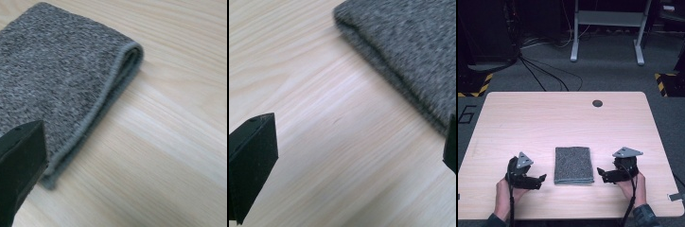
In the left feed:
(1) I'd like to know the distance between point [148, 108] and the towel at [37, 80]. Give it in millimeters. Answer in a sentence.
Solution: The distance of point [148, 108] from the towel at [37, 80] is about 94 millimeters.
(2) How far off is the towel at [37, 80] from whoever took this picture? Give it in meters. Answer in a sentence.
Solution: The estimated depth of the towel at [37, 80] from the camera is 0.172 meters.
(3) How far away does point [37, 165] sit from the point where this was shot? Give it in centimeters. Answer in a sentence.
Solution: The estimated depth of point [37, 165] from the camera is 7.9 centimeters.
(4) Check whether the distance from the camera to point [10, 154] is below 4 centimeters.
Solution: no
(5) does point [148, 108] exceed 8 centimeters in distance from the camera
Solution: yes
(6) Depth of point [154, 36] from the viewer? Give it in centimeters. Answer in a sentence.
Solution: The camera is separated from point [154, 36] by 22.3 centimeters.
